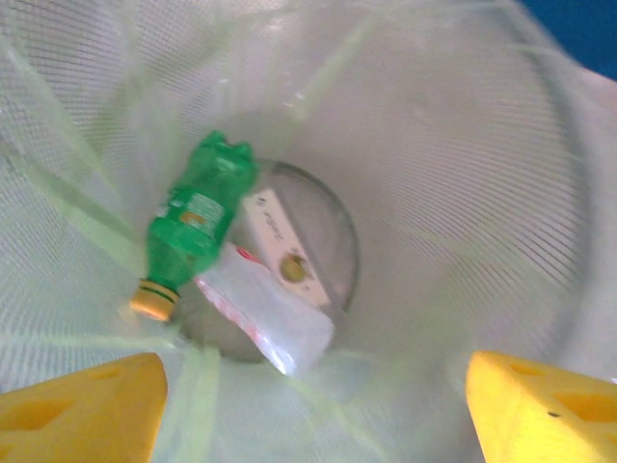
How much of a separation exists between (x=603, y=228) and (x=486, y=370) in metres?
0.113

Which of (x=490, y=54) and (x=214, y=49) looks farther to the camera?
(x=214, y=49)

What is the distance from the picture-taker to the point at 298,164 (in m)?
0.405

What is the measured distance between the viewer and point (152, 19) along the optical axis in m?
0.186

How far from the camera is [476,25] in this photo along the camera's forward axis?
0.592 feet

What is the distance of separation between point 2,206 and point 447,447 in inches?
8.30

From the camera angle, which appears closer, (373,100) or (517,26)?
(517,26)

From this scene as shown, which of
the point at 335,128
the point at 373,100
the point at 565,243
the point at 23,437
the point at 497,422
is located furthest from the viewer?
the point at 335,128

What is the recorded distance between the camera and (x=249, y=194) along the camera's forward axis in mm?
363

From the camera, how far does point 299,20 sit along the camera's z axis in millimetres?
214

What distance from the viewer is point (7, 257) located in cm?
15.9

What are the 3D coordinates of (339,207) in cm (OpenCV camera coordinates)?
(3.5, -2.7, 43.8)

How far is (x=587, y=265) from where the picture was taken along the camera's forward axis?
0.151 metres

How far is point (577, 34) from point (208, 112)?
0.354m

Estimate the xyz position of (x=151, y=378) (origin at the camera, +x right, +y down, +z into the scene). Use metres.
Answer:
(-0.037, 0.034, 0.088)

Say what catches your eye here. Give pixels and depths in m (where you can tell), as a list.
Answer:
- crushed clear bottle (265, 319)
- green bottle (198, 217): 0.284 m

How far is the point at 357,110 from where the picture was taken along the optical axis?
0.261m

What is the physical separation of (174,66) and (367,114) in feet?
0.414
